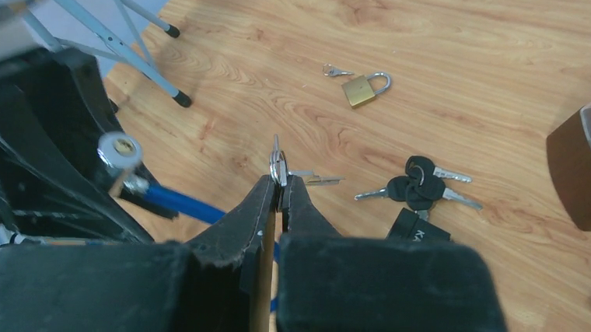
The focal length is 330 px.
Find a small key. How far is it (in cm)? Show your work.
Pixel: (434, 190)
Opposite edges: (422, 184), (477, 202)
Span in the image = sqrt((477 - 422)**2 + (202 - 184)**2) = 58 px
True span ~ 5.3 cm
Depth = focal length * true span / span in the image = 330 * 5.3 / 58 = 30.2 cm
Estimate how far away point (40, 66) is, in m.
0.18
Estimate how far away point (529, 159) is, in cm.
32.0
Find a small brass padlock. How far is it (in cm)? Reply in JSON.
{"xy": [360, 94], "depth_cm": 41.1}
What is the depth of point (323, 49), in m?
0.48
